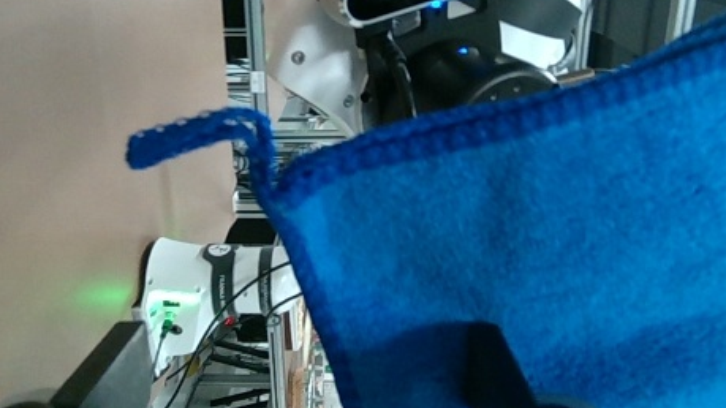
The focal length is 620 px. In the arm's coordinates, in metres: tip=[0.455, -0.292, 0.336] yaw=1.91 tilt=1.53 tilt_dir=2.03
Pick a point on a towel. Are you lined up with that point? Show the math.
Towel: at (614, 219)
Spot straight below the gripper: (308, 366)
Gap right in the picture ≈ -0.020 m, after correcting for the viewing angle (in raw pixels, the point is right of the landing spot)
Gap up in the picture ≈ 0.040 m
Picture right, in the arm's axes = (cos(yaw), sin(yaw)) = (cos(1.91), sin(1.91)) = (-0.333, 0.943)
Picture up, in the arm's axes = (-sin(yaw), cos(yaw)) = (-0.943, -0.333)
Move = gap right · picture right + gap up · picture up = -0.020 · (-0.333, 0.943) + 0.040 · (-0.943, -0.333) = (-0.031, -0.032) m
Goal = tip + move = (0.455, -0.292) + (-0.031, -0.032) = (0.424, -0.324) m
Distance to move = √((-0.031)² + (-0.032)²) = 0.045 m
Lined up (within 0.02 m)? 0.045 ≥ 0.02, so no
